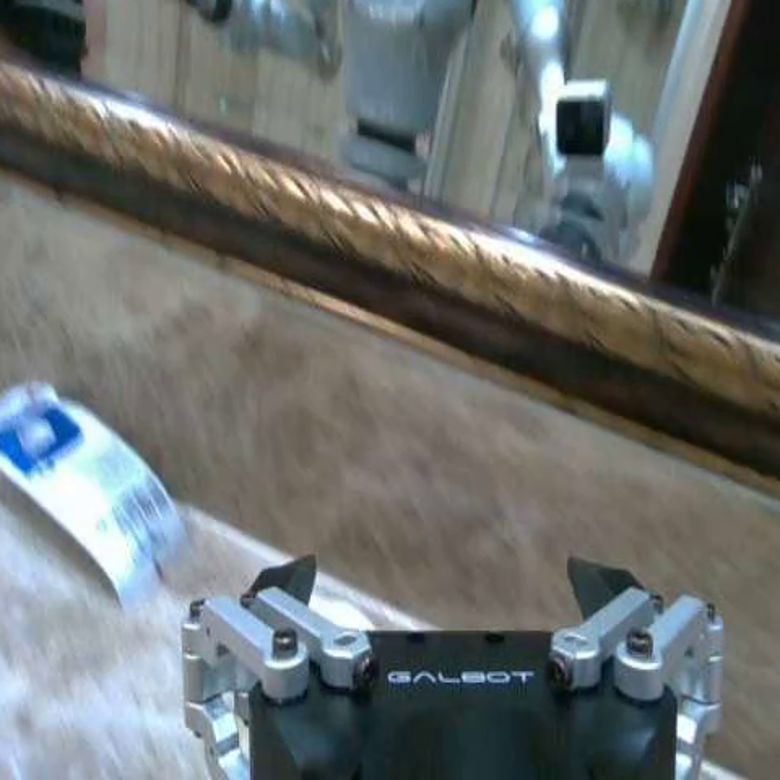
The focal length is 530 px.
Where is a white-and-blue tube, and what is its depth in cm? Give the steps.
Location: (80, 478)
Edge pixels: (5, 393), (163, 564)
Apparent span = sqrt((163 - 5)**2 + (564 - 393)**2) = 233 px
Physical span ~ 13.2 cm
Distance from the camera = focal length * physical span / apparent span = 530 * 13.2 / 233 = 30.0 cm
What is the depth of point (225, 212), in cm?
27.0
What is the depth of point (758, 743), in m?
0.28
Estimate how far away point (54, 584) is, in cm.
27.9
